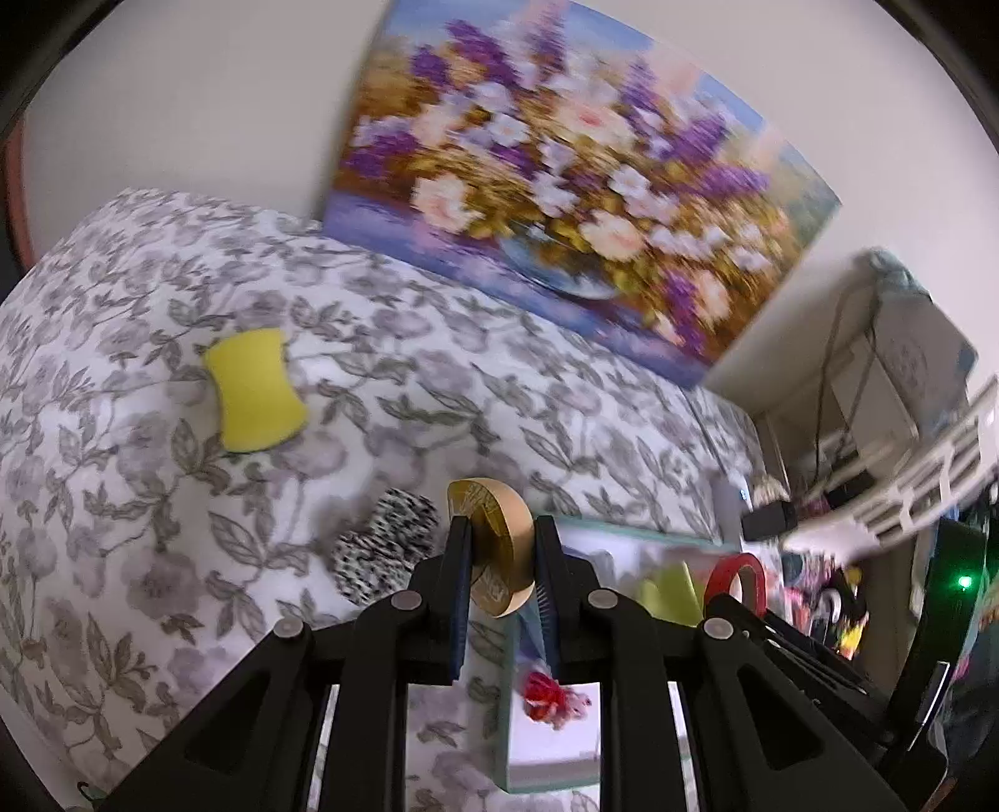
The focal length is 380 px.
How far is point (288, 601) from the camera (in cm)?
22.6
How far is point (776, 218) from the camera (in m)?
0.336
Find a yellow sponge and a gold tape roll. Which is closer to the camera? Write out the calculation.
Yellow sponge: at (265, 413), depth ≈ 25.9 cm
Gold tape roll: at (501, 519), depth ≈ 10.8 cm
Depths: 10.8 < 25.9
Closer to the camera: gold tape roll
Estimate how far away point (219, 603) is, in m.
0.201
